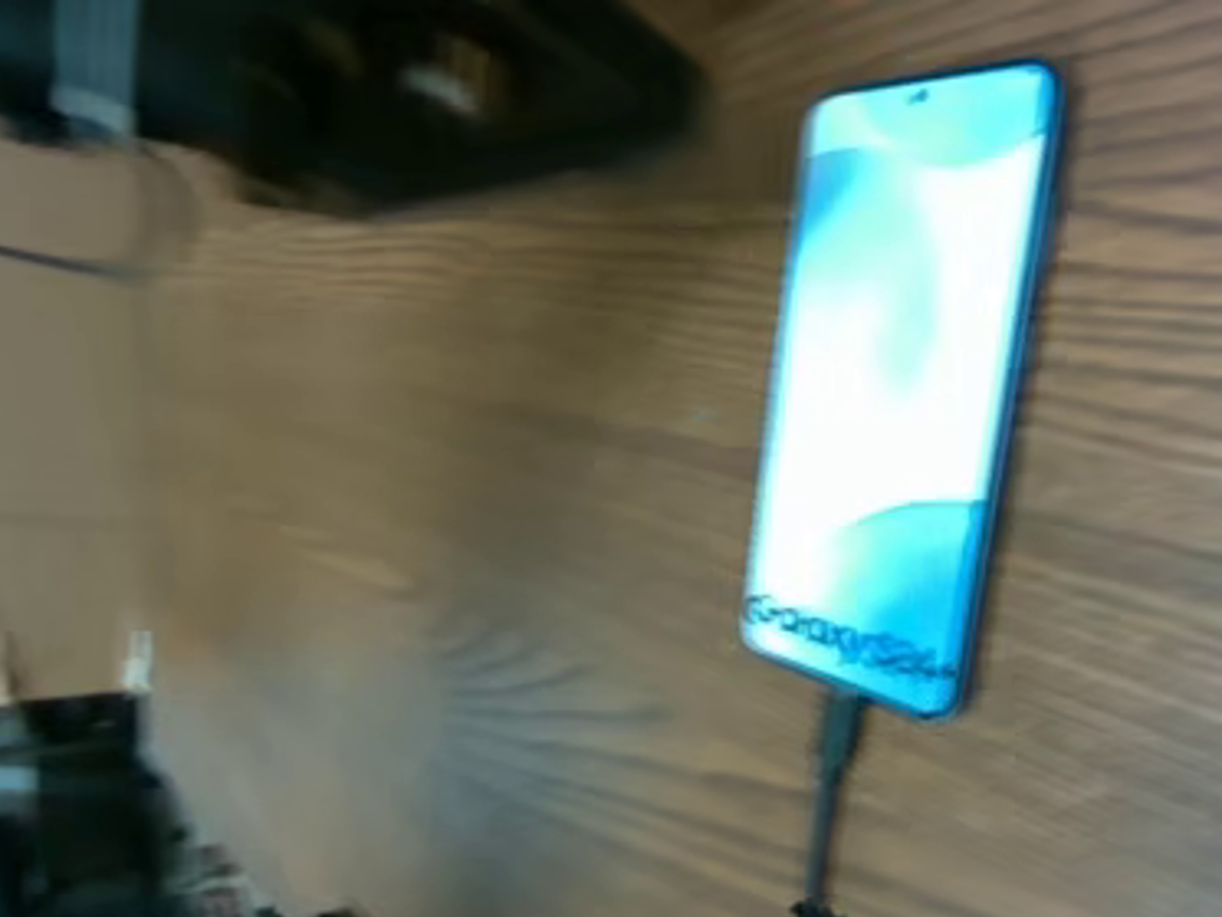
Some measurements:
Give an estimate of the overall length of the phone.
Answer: 156 millimetres.
